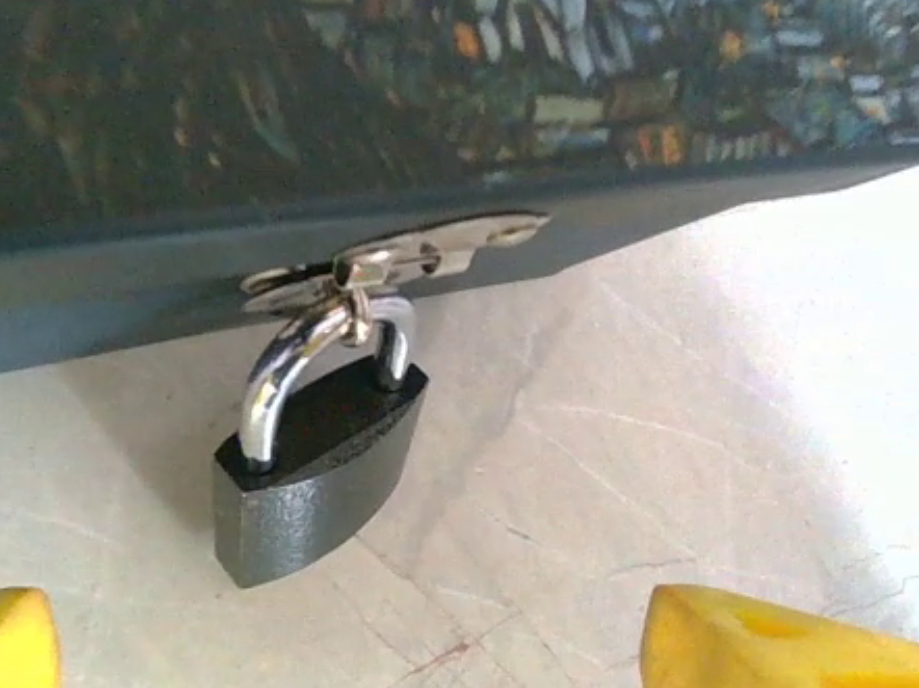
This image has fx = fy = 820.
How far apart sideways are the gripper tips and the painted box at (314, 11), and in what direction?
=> left 0.1 inches
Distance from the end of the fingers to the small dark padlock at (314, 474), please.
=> 0.8 inches
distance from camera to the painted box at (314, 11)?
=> 2.3 inches
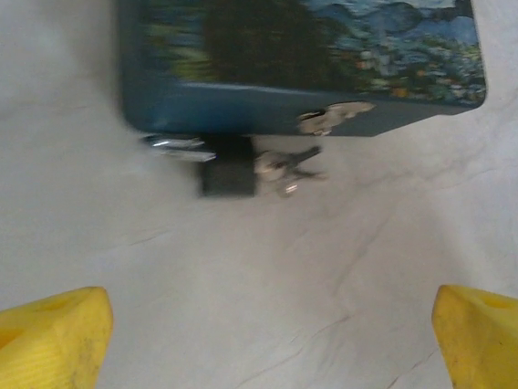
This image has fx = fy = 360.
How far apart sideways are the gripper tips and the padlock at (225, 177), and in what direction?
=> left 0.8 inches
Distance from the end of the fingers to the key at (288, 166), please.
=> 4.7 inches
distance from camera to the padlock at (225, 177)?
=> 6.8 inches
